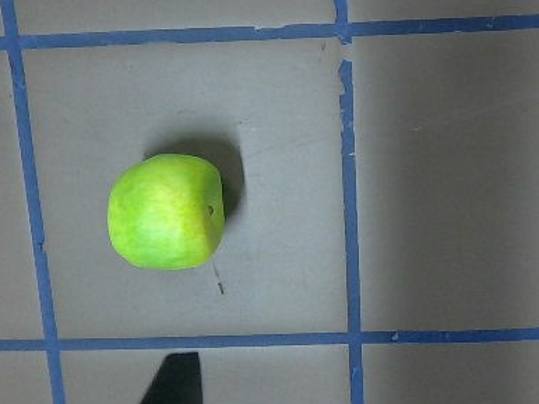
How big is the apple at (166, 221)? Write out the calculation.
True size: about 7.5 cm
Edge pixels: (166, 154), (166, 269)
Apparent size = 269 - 154 = 115 px
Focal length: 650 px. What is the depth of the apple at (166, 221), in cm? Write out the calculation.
Depth = focal length * true size / apparent size = 650 * 7.5 / 115 = 42.4 cm
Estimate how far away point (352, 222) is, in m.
0.49
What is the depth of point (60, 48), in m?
0.47
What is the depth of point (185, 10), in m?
0.46
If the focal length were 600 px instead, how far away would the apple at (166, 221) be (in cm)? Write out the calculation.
Depth = focal length * true size / apparent size = 600 * 7.5 / 115 = 39.1 cm
